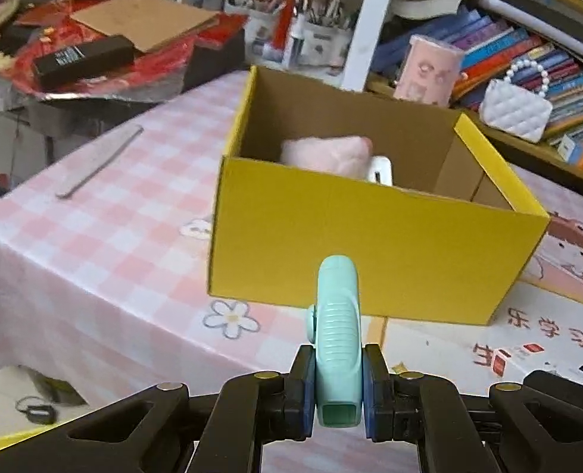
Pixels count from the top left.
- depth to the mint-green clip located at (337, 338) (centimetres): 13.7
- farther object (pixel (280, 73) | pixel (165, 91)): pixel (165, 91)
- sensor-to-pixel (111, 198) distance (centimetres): 41.0
